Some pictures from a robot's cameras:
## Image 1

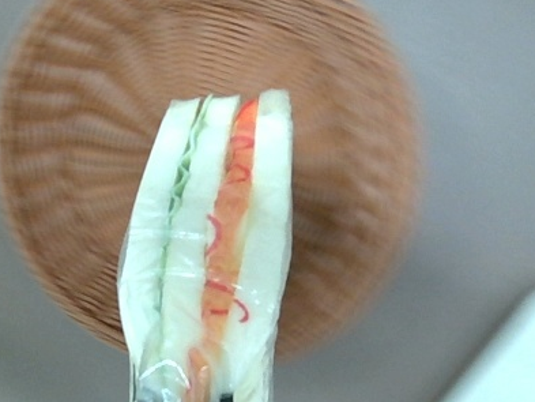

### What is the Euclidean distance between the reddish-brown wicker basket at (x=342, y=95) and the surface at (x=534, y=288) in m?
0.200

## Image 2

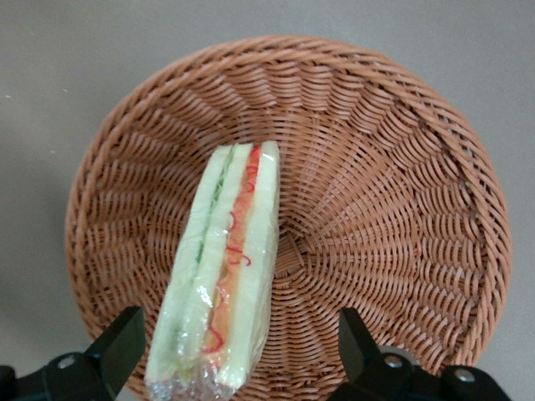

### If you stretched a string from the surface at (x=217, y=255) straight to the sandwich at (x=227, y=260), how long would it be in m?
0.006

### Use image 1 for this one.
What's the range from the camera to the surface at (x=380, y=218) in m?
0.351

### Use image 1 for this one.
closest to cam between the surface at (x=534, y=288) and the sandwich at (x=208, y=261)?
sandwich at (x=208, y=261)

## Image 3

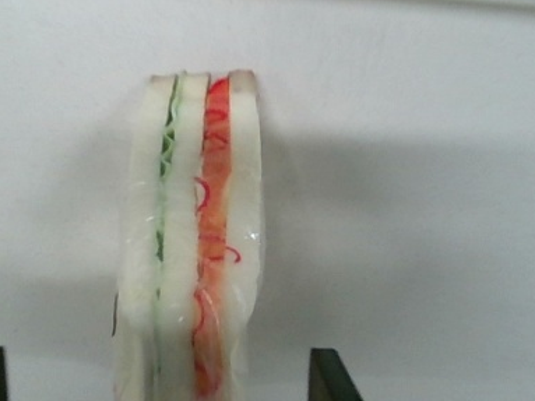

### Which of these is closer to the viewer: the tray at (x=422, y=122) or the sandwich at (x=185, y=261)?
sandwich

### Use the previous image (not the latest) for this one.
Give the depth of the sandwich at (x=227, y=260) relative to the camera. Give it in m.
0.173

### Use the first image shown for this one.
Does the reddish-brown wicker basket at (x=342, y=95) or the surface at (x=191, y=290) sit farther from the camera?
reddish-brown wicker basket at (x=342, y=95)

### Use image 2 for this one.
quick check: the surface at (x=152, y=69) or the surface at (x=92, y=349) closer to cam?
surface at (x=92, y=349)

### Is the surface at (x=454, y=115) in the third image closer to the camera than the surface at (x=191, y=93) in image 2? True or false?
false

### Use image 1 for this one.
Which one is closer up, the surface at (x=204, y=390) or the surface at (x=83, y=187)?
surface at (x=204, y=390)

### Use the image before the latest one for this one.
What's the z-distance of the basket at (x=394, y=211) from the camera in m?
0.247

